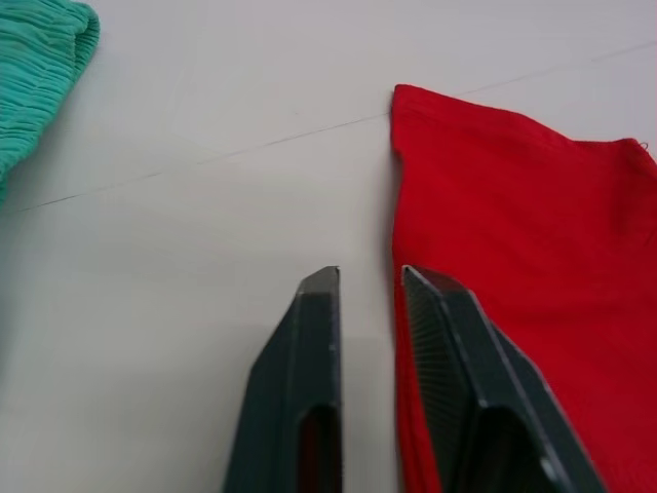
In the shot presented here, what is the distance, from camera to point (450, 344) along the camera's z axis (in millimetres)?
64

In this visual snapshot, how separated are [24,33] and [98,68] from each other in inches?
1.01

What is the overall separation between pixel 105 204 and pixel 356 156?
87mm

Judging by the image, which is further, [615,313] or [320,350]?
[615,313]

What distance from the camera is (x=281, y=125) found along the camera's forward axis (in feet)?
0.499

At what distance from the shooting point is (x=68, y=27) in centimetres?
14.1

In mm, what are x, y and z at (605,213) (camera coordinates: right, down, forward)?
(106, -12, 154)

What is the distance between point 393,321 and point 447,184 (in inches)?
2.45

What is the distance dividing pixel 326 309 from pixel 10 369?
86 mm

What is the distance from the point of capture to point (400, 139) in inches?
6.28

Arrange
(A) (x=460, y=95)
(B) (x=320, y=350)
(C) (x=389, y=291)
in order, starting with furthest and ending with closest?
(A) (x=460, y=95) → (C) (x=389, y=291) → (B) (x=320, y=350)

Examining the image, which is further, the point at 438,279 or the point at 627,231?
the point at 627,231

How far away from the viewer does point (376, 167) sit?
14.9 cm

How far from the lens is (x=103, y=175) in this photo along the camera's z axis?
0.133 meters

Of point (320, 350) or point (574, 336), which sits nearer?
point (320, 350)

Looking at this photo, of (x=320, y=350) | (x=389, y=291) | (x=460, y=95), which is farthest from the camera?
(x=460, y=95)

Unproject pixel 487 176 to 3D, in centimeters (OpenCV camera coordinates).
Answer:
(6.2, -2.7, 15.7)

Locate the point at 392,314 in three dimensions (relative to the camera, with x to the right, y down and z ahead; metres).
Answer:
(0.019, 0.020, 0.118)

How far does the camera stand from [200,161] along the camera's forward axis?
14.1 cm

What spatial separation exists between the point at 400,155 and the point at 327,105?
0.035 m

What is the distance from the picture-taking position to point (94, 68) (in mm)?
157

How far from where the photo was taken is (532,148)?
0.164 m

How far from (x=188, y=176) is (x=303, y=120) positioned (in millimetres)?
48
